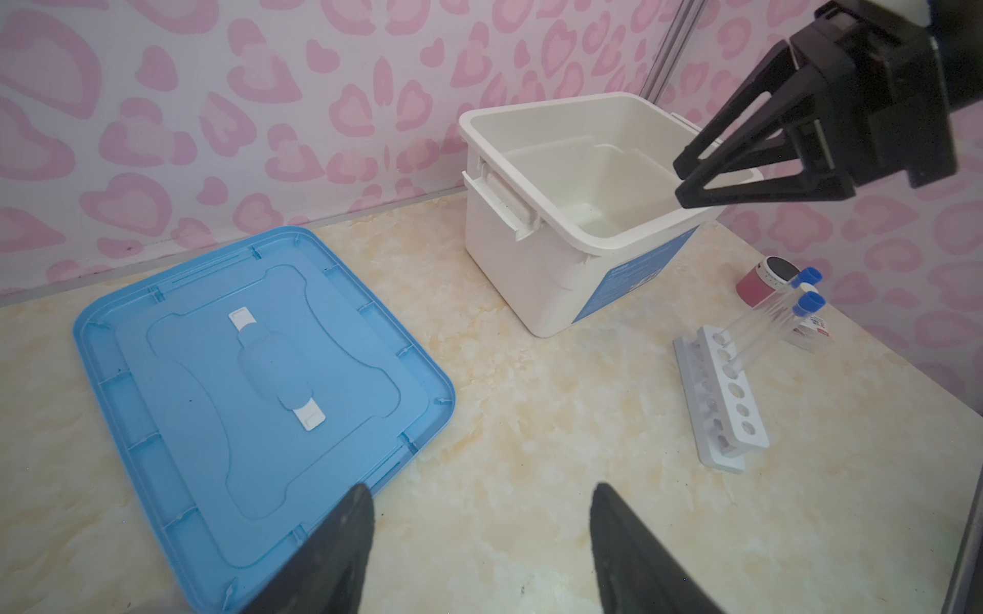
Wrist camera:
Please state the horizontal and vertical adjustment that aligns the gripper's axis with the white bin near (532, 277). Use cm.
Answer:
6.5 centimetres right, 5.7 centimetres down.
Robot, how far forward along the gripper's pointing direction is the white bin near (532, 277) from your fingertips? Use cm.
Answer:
Around 29.4 centimetres.
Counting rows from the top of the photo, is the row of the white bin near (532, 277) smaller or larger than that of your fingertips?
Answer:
Smaller.
